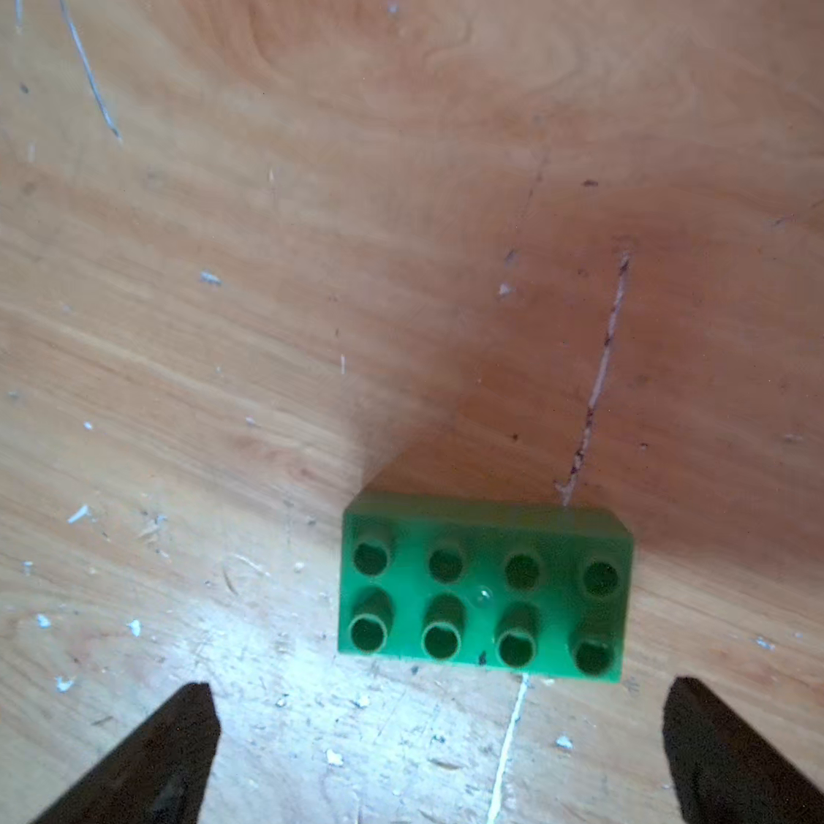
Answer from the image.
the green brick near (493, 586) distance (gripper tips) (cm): 2.5
